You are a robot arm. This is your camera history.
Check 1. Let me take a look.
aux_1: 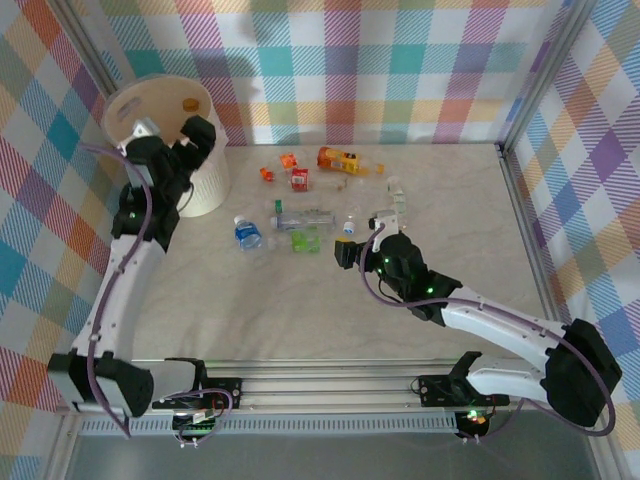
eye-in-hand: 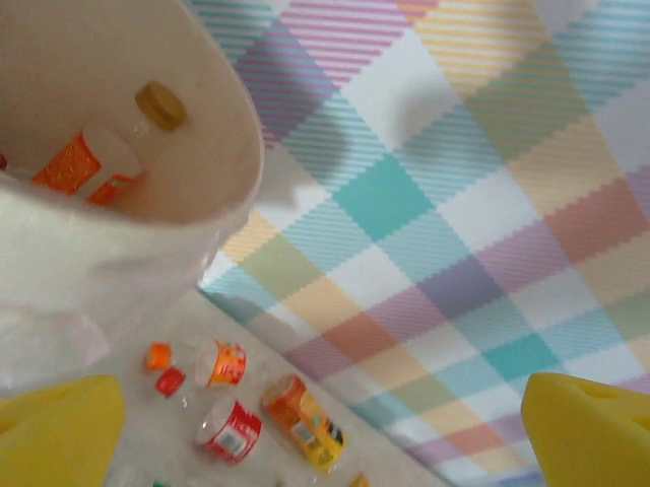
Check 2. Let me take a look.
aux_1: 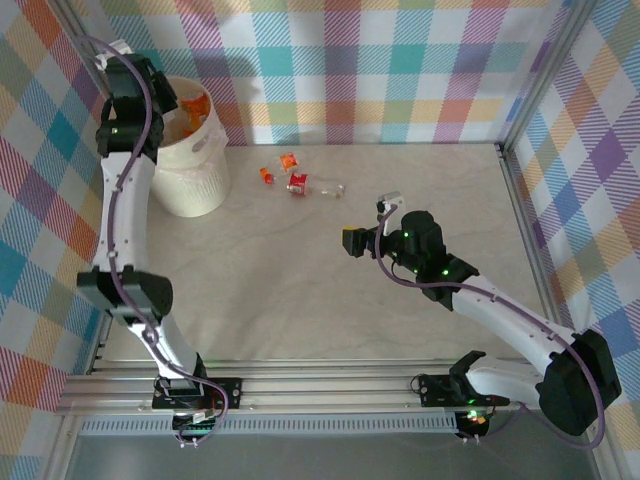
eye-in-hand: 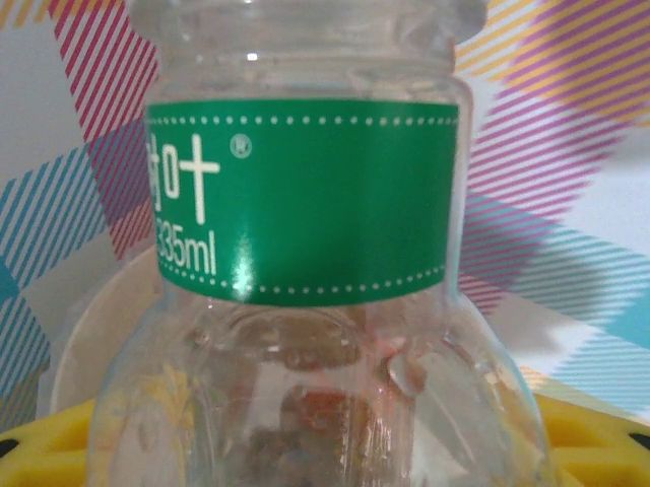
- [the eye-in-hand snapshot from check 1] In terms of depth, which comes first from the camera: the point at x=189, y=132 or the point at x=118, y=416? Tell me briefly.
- The point at x=118, y=416, by the look of it.
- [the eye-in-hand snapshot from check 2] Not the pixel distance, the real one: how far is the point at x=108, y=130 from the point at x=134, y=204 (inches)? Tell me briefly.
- About 3 inches apart.
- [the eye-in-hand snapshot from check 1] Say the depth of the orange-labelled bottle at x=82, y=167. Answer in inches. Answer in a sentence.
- Its depth is about 13 inches.
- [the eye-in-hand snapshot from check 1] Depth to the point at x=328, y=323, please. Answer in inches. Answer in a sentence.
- It's 24 inches away.
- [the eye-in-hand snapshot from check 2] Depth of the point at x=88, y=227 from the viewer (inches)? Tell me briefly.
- Roughly 13 inches from the viewpoint.
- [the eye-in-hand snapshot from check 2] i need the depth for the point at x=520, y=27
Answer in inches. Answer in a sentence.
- The camera is 10 inches from the point at x=520, y=27.
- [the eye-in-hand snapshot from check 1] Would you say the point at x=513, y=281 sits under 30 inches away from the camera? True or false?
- True
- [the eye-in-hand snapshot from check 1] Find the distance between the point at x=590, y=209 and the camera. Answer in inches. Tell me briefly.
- Roughly 18 inches.
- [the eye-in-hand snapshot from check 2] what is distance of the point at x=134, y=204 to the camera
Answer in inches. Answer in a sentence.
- It's about 15 inches away.
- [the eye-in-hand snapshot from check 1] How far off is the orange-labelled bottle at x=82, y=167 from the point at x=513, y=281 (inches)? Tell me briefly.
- Somewhere around 20 inches.
